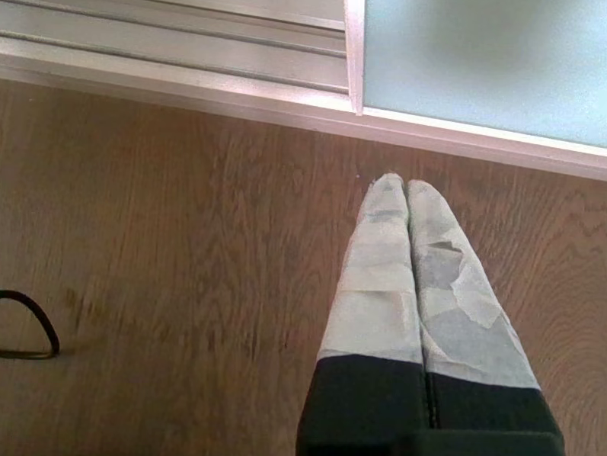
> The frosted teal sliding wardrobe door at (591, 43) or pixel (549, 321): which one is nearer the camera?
the frosted teal sliding wardrobe door at (591, 43)
